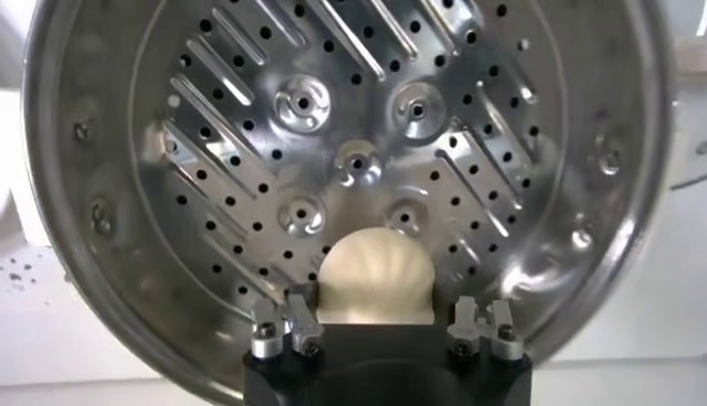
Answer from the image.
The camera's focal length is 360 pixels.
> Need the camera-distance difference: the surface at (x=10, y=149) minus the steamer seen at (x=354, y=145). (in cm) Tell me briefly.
My estimate is 10.2 cm.
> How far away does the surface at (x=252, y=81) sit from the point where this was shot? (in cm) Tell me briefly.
The surface at (x=252, y=81) sits about 21.8 cm away.
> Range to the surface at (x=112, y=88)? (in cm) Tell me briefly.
19.1 cm, roughly.
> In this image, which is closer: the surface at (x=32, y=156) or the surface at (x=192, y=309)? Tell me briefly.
The surface at (x=32, y=156), it seems.
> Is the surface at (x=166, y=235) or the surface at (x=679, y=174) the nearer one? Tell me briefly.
The surface at (x=166, y=235).
